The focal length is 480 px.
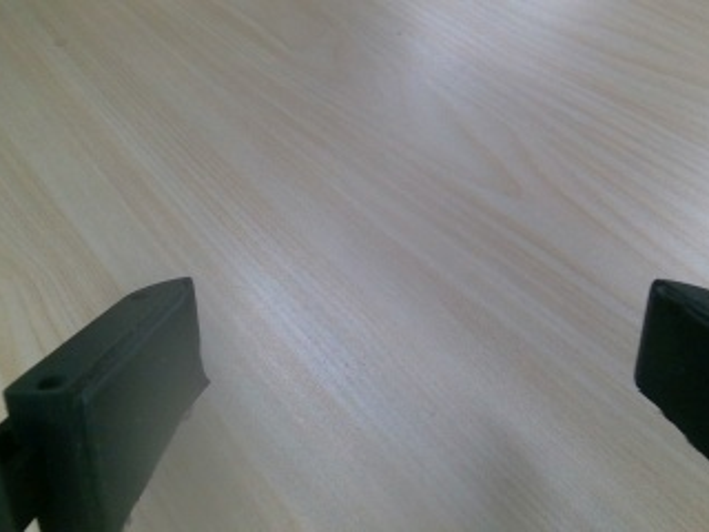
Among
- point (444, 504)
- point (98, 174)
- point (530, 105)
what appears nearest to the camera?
point (444, 504)

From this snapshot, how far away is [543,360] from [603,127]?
0.12m

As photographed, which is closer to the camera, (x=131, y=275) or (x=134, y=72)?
(x=131, y=275)

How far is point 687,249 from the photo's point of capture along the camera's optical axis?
0.17 metres

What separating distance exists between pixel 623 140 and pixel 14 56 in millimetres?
276

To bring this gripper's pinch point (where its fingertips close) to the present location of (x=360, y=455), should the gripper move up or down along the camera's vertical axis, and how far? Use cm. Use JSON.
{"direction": "down", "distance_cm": 4.6}

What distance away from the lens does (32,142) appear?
19.7 centimetres

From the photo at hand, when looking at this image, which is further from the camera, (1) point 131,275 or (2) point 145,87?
(2) point 145,87

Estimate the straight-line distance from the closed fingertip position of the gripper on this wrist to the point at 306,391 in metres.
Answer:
0.05

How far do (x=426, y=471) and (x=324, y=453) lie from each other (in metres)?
0.03

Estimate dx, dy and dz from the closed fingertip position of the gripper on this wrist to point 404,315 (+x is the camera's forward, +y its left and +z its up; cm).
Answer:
(4.3, -0.3, -1.0)

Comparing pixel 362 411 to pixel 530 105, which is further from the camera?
pixel 530 105

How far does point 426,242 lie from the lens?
171 mm

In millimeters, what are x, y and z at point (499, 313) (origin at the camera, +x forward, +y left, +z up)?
(155, -47, -16)

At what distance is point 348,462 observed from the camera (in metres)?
0.13

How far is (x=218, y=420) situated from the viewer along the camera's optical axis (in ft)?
0.45

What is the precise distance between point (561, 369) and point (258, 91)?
167 millimetres

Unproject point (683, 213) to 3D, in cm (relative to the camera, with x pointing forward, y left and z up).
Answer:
(17.8, -12.6, 2.0)

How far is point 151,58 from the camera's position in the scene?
227 millimetres

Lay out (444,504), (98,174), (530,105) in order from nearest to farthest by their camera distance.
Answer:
(444,504)
(98,174)
(530,105)

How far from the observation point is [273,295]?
0.16 metres

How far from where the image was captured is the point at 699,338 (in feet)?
0.25

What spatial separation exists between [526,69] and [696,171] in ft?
0.29

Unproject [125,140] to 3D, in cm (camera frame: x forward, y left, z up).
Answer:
(19.8, 9.3, 5.1)

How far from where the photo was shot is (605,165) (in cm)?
19.2

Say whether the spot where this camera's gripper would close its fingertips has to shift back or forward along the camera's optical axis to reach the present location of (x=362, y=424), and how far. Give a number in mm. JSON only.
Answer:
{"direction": "forward", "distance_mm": 25}

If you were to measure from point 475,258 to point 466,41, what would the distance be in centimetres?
13.1
